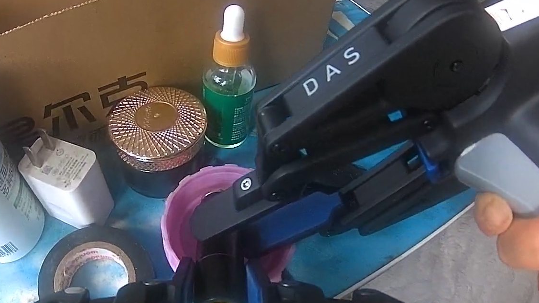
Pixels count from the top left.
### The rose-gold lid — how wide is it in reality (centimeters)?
5.7 centimeters.

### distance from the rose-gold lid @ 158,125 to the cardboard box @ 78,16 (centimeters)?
7.8 centimeters.

